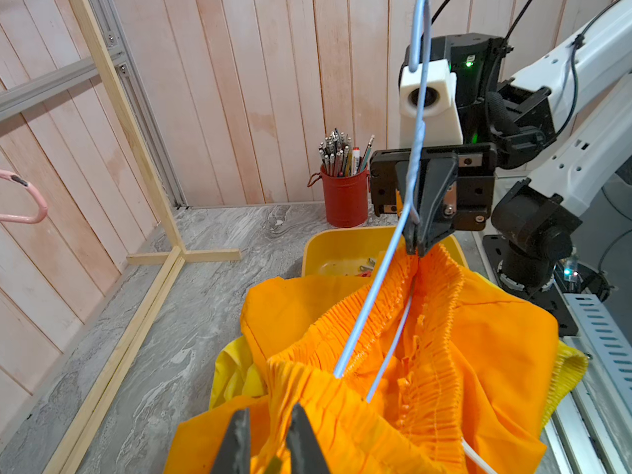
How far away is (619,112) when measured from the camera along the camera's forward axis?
448mm

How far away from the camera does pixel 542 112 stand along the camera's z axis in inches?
14.97

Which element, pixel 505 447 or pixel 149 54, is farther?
pixel 149 54

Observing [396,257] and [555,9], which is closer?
[396,257]

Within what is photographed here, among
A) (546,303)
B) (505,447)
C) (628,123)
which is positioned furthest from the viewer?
(546,303)

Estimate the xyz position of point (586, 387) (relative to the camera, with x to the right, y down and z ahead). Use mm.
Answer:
(314, 166, 449)

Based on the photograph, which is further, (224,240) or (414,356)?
(224,240)

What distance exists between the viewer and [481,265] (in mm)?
612

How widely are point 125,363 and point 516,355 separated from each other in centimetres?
51.4

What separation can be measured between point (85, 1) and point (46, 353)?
1.753ft

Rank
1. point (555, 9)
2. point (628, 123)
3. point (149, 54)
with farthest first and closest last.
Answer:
point (149, 54), point (555, 9), point (628, 123)

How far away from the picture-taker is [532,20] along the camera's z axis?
25.93 inches

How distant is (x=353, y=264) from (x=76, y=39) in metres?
0.69

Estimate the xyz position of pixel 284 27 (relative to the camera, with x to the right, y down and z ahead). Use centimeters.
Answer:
(-7.0, -40.5, 68.4)

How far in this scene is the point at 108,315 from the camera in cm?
60.2

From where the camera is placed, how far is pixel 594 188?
48.0 centimetres

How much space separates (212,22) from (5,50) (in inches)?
14.93

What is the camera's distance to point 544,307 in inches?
20.74

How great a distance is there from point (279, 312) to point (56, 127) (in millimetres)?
553

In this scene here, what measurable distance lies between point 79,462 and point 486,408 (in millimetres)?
480

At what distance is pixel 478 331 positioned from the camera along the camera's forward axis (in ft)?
1.08

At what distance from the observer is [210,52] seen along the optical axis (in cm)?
71.4

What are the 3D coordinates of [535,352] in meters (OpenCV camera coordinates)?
(0.178, 0.089, 0.307)
